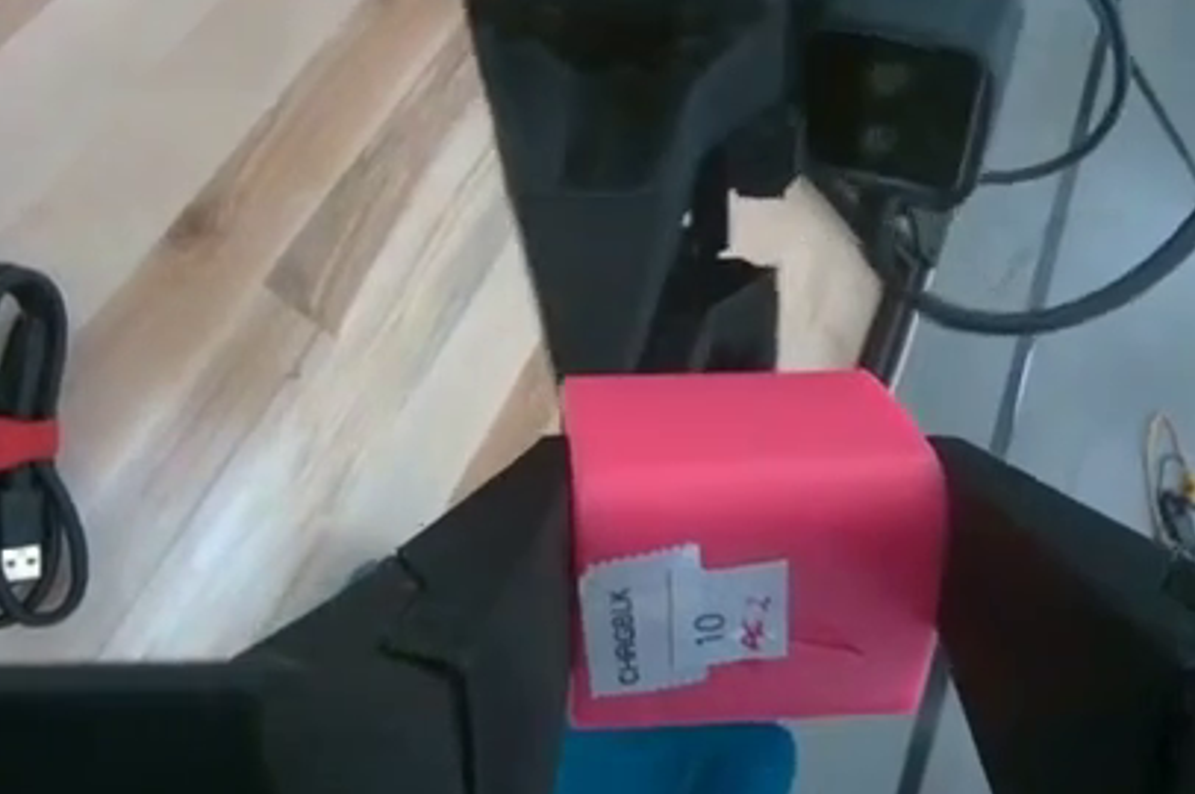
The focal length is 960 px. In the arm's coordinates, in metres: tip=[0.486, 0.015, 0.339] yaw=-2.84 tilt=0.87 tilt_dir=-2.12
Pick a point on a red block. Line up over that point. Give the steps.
Red block: pixel (749, 495)
Going straight down, the gripper lands at: (755, 474)
Gap right in the picture ≈ -0.011 m
Gap up in the picture ≈ -0.002 m
Picture right, in the arm's axes = (cos(yaw), sin(yaw)) = (cos(-2.84), sin(-2.84)) = (-0.955, -0.297)
Picture up, in the arm's axes = (-sin(yaw), cos(yaw)) = (0.297, -0.955)
Move = gap right × picture right + gap up × picture up = -0.011 × (-0.955, -0.297) + (-0.002) × (0.297, -0.955) = (0.010, 0.005) m
Target = tip + move = (0.486, 0.015) + (0.010, 0.005) = (0.496, 0.020) m
Distance to move = √(0.010² + 0.005²) = 0.011 m
Lined up already (within 0.02 m)? 0.011 < 0.02, so yes
